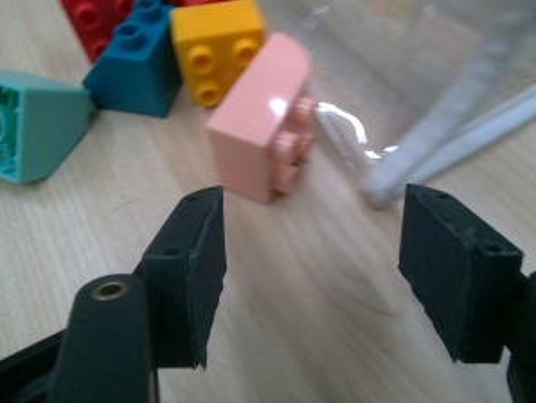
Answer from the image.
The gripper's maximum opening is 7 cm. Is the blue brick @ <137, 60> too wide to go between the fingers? no
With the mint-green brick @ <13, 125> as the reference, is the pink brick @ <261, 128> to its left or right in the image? right
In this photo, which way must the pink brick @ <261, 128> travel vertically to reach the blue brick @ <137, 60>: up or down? up
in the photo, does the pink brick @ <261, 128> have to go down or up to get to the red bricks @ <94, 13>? up
